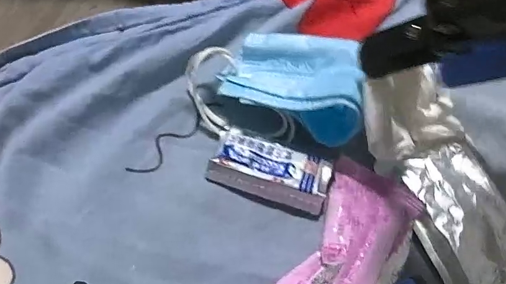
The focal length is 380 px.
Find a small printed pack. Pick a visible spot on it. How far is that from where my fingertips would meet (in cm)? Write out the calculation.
Where the fingertips would meet: at (247, 278), depth: about 13.1 cm
Small printed pack: at (270, 166), depth: about 17.9 cm
Forward = object depth - fingertip depth = 17.9 - 13.1 = 4.8 cm
Right of the fingertips: about 1.1 cm
Down from the fingertips: about -4.0 cm
Distance = sqrt(forward^2 + right^2 + down^2) = sqrt(4.8^2 + 1.1^2 + (-4.0)^2) = 6.3 cm
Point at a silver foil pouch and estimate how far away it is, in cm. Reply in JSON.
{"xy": [472, 222], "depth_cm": 16.9}
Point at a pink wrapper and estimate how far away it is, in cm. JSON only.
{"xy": [329, 278], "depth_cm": 15.2}
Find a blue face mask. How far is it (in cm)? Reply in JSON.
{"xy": [292, 79], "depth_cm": 18.3}
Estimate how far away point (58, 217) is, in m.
0.168
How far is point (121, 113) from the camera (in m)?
0.195
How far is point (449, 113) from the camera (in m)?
0.201
